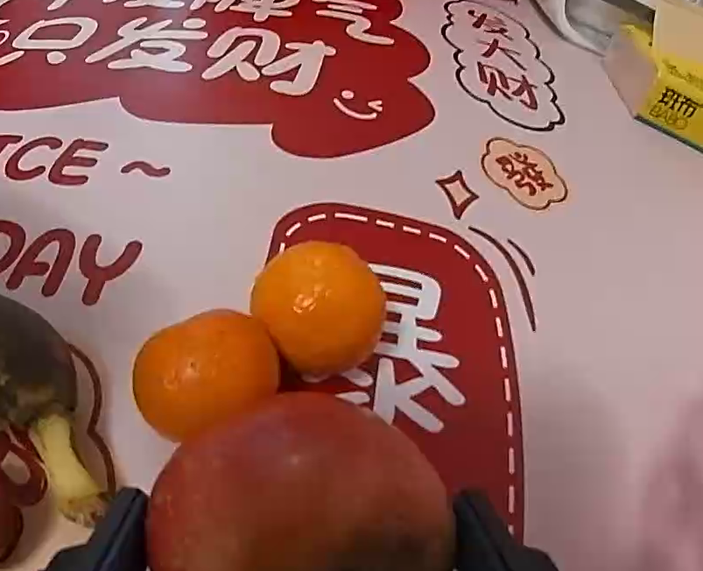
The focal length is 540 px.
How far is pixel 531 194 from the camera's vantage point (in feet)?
0.844

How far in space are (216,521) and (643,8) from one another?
494 mm

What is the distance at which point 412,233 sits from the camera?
21.9 centimetres

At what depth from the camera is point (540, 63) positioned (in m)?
0.376

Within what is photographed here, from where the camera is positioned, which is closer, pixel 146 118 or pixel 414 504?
pixel 414 504

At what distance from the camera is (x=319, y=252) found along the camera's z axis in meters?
0.153

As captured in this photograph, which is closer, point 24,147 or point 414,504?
point 414,504

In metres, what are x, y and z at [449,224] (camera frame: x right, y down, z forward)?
(0.042, -0.027, 0.228)

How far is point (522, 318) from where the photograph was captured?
0.203 metres

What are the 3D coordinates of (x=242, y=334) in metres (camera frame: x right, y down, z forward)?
(-0.027, 0.012, 0.133)

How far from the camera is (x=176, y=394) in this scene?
0.410ft

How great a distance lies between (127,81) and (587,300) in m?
0.253

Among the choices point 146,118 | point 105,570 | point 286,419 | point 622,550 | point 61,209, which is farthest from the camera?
point 146,118

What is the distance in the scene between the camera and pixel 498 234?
0.232 m

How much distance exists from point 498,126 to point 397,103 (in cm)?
6.0

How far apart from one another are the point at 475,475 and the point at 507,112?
0.752ft

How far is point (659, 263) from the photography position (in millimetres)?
252

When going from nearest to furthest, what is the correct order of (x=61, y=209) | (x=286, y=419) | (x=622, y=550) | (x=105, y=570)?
1. (x=105, y=570)
2. (x=286, y=419)
3. (x=622, y=550)
4. (x=61, y=209)

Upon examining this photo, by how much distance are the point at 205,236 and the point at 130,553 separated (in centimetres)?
13.0

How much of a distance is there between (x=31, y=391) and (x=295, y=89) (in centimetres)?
20.8

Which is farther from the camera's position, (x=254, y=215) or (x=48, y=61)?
(x=48, y=61)

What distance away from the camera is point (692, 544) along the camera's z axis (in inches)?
6.16

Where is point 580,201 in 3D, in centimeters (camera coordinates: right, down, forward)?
(12.2, -4.7, 26.5)
